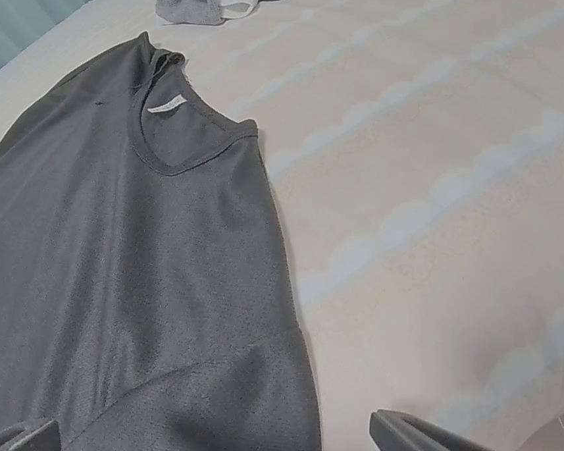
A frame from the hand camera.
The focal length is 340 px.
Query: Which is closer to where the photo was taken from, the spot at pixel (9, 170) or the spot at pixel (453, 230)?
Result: spot at pixel (453, 230)
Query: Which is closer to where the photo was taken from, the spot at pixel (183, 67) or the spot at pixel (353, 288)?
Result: spot at pixel (353, 288)
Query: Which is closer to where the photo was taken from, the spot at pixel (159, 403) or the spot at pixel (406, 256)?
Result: spot at pixel (159, 403)
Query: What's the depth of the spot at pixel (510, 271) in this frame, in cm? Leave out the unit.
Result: 13
